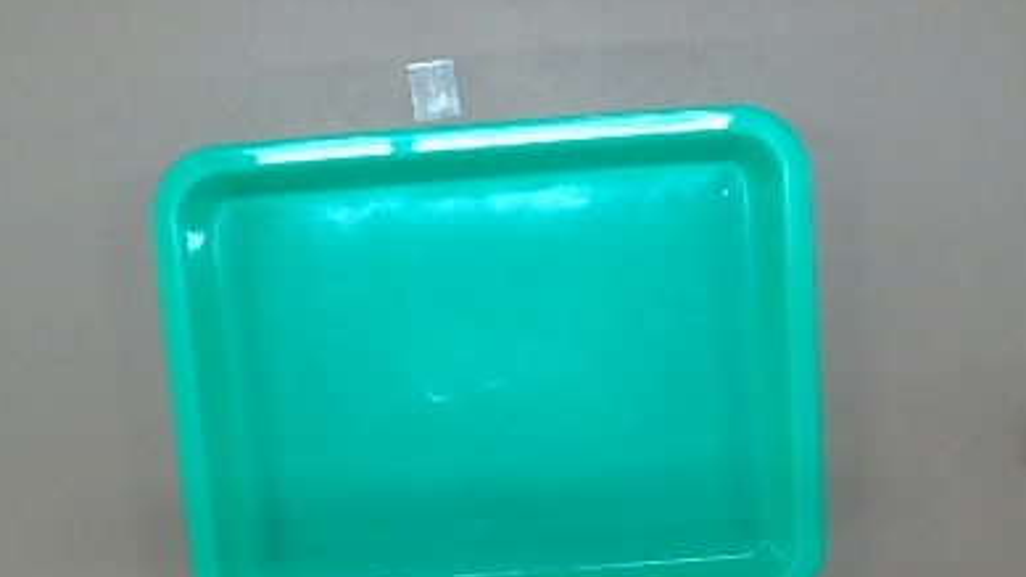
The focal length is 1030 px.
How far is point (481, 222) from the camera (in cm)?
54.0
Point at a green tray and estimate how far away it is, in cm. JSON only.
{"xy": [491, 367], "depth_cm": 55.0}
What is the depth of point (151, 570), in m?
0.567
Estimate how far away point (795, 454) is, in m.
0.526
